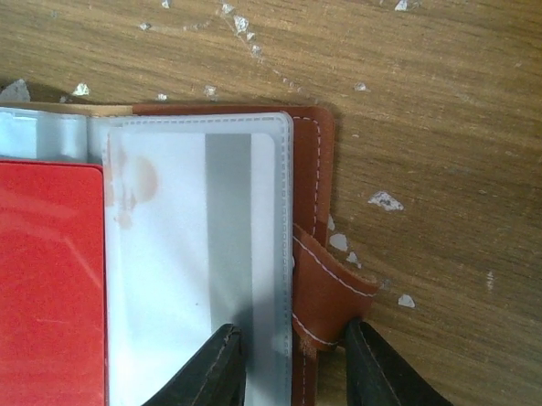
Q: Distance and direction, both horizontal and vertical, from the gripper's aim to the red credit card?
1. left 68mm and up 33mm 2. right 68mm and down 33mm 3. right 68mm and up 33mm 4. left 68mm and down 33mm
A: 1. left 68mm and up 33mm
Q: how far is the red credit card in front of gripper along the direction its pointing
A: 19mm
